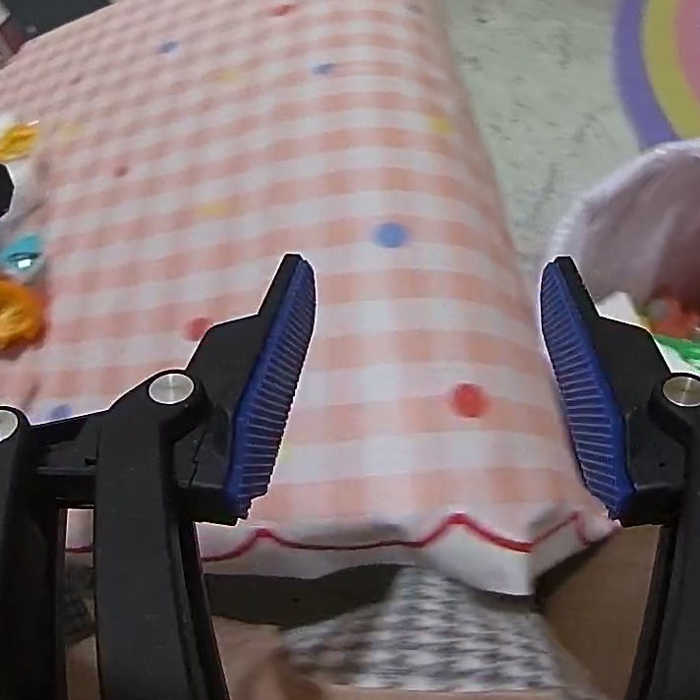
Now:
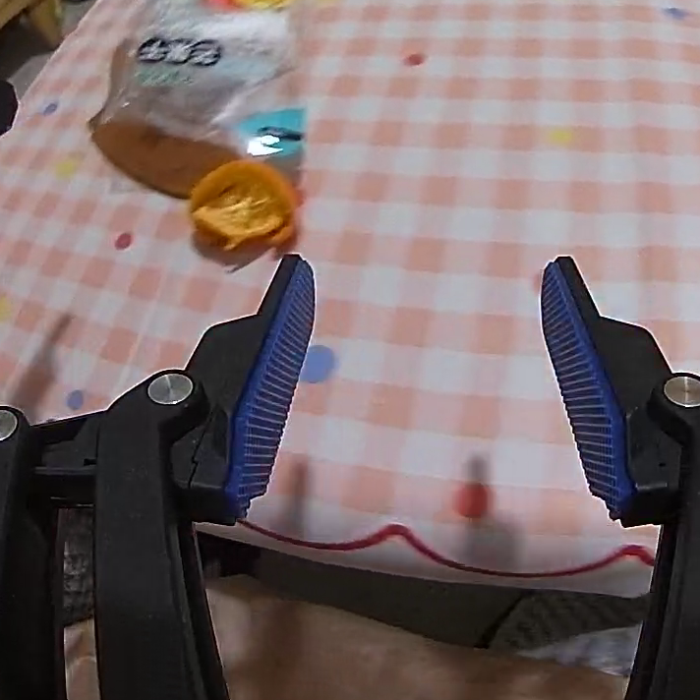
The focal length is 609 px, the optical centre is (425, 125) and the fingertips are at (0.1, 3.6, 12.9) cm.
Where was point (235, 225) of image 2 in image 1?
[3, 330]
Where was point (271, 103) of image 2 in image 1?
[25, 233]
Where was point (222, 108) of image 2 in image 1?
out of view
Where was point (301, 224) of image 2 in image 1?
[48, 320]
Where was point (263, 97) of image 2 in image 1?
[20, 230]
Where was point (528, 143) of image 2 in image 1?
[193, 220]
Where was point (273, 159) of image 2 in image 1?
[24, 276]
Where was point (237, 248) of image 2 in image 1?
[7, 346]
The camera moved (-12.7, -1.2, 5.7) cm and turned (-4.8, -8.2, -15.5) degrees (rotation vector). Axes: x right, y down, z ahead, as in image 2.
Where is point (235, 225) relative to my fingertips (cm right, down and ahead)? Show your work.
In image 1: (3, 330)
Lens distortion: too large to triangulate
Estimated depth ≈ 23.0 cm
Right of the camera ≈ -7.5 cm
Down from the camera ≈ 4.0 cm
Offset = (right, down, depth) - fingertips = (-7.5, 4.0, 23.0) - (0.1, 3.6, 12.9) = (-7.6, 0.4, 10.1) cm
Between the fingers? no
